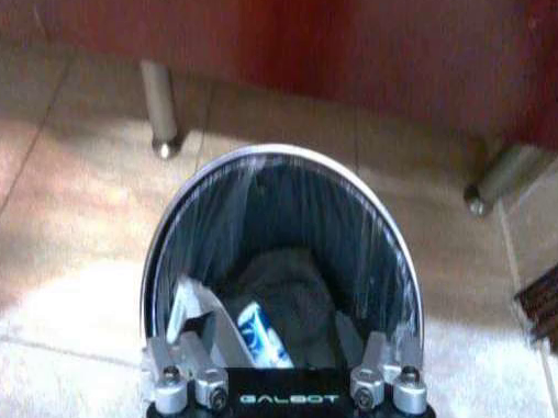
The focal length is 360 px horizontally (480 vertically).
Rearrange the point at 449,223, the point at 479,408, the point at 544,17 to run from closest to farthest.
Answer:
the point at 544,17 < the point at 479,408 < the point at 449,223

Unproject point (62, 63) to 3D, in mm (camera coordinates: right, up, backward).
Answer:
(-471, 238, -751)

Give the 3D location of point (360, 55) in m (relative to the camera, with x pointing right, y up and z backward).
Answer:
(0.100, 0.143, -0.451)

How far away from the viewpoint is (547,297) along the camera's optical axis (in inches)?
23.94

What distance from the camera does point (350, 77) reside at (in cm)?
47.4

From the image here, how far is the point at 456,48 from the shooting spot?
1.433 feet

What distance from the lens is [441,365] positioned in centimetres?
59.6

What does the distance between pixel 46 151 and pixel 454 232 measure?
791 millimetres

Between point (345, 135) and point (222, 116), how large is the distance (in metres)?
0.262

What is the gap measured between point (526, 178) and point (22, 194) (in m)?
0.910

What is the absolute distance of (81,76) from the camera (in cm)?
74.4

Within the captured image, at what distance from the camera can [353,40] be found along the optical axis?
0.438m

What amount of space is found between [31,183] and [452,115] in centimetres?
69.9

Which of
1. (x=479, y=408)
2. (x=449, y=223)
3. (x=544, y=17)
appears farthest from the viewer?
(x=449, y=223)

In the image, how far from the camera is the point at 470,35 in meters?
0.424

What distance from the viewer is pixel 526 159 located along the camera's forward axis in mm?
648

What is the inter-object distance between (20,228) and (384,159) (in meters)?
0.693

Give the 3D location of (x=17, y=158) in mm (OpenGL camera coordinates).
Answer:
(-491, 71, -642)

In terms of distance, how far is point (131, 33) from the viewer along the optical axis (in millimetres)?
451

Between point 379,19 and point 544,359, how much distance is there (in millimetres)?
526

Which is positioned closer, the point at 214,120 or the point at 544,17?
the point at 544,17

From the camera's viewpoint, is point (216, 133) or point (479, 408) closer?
point (479, 408)

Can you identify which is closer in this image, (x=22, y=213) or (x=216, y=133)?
(x=22, y=213)
